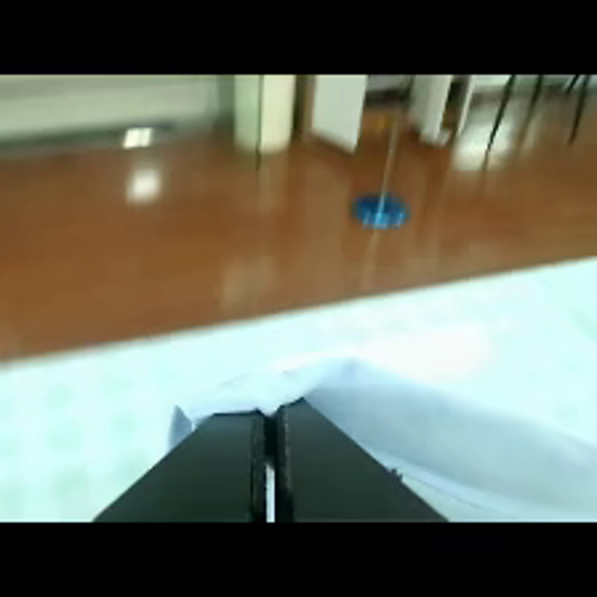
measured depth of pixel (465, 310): 1075mm
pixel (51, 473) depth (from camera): 788mm
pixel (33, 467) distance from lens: 792mm
